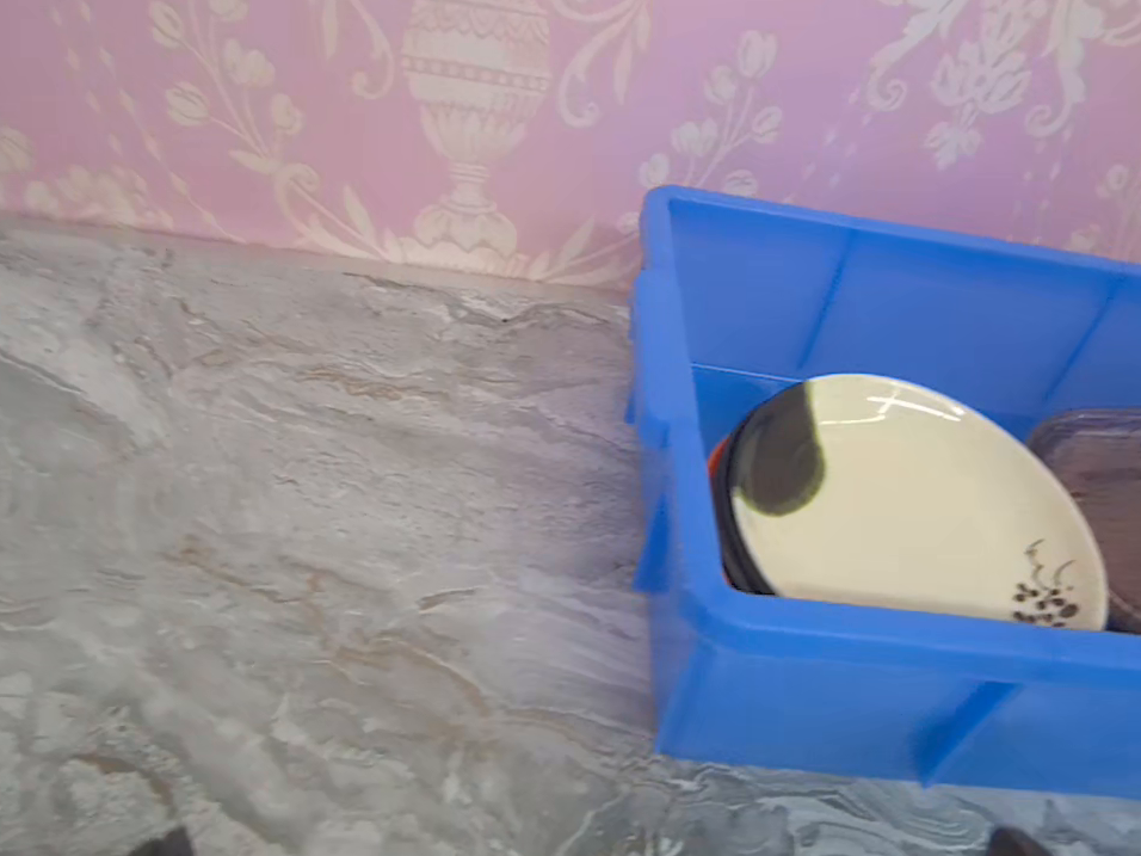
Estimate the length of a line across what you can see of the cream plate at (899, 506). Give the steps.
Physical size ≈ 15.3 cm
Edges: (729, 474), (1080, 513)
Size in pixels = sqrt((1080 - 729)^2 + (513 - 474)^2) = 353 px
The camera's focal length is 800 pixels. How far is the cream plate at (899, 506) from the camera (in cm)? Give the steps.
Depth = focal length * physical size / size in pixels = 800 * 15.3 / 353 = 34.7 cm
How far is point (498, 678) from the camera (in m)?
0.303
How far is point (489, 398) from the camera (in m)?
0.413
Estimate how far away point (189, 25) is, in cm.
42.5
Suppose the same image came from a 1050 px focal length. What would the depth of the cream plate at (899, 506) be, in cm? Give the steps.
Depth = focal length * physical size / size in pixels = 1050 * 15.3 / 353 = 45.5 cm
